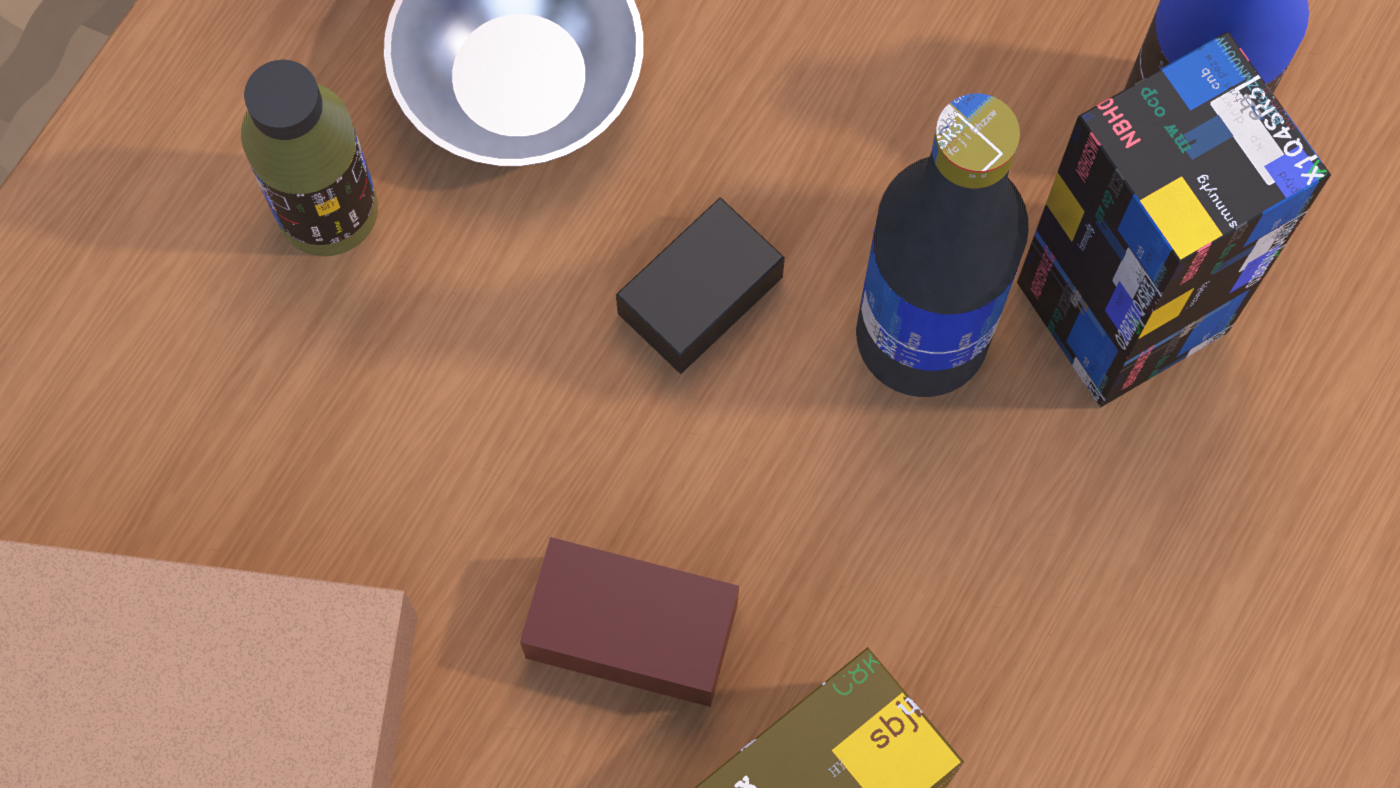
Q1. what depth is the bottle near (x=307, y=160) at
Tell me briefly.
A1. Roughly 102.6 centimetres.

Q2. Tell me the distance between the camera and pixel (x=725, y=218). Tell me briefly.
A2. Approximately 109.5 centimetres.

Q3. For this image, determine the depth of pixel (x=582, y=533). Tell me briefly.
A3. I'd estimate 108.3 centimetres.

Q4. I want to know how far the bowl near (x=513, y=73) is from the camera. Tell me briefly.
A4. Somewhere near 114.2 centimetres.

Q5. Between the box near (x=700, y=285) and the block near (x=630, y=621), what's the distance? Tell me briefly.
A5. About 15.5 centimetres apart.

